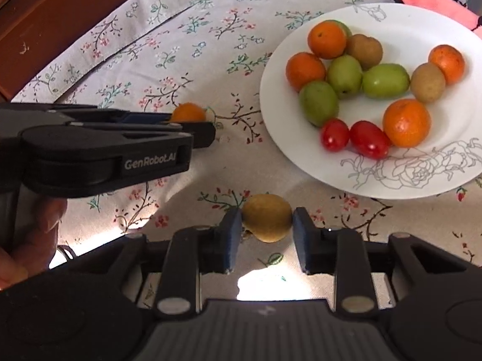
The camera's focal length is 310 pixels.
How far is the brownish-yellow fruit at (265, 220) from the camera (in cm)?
14.2
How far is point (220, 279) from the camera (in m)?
0.18
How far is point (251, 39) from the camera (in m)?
0.31
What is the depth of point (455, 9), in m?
0.25
